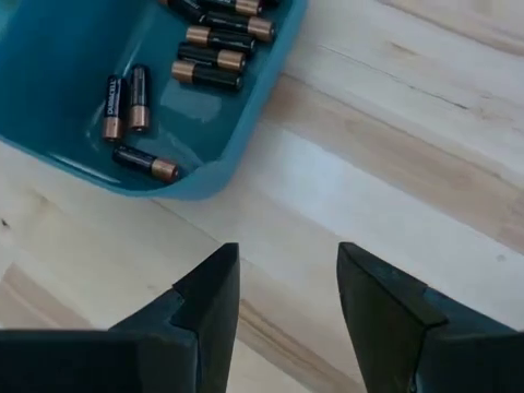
Prompt: What is the lateral distance, with direction, from the gripper tips to the teal tray at (x=40, y=75)?
Response: left by 0.146 meters

Prompt: After going 0.07 meters forward, am I still short of the teal tray at (x=40, y=75)?
Response: yes

Prompt: In this wrist-cam shot, should you move up or down to point straight at the teal tray at (x=40, y=75)?
Response: up

